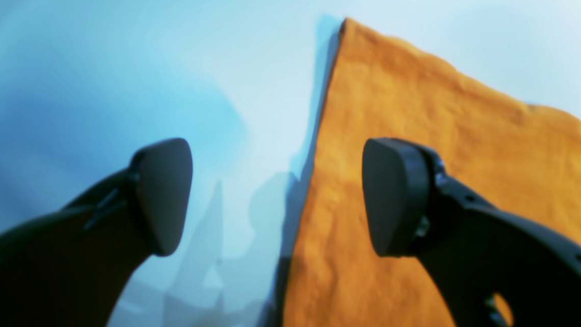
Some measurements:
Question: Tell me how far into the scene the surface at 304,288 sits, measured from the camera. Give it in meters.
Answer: 0.156 m

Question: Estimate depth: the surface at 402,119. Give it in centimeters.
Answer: 17.5 cm

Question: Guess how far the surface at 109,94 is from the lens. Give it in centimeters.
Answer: 16.0 cm

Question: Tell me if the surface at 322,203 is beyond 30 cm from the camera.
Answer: nope

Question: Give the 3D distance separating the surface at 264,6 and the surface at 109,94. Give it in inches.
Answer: 4.3 in

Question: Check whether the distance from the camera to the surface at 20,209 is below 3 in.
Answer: nope

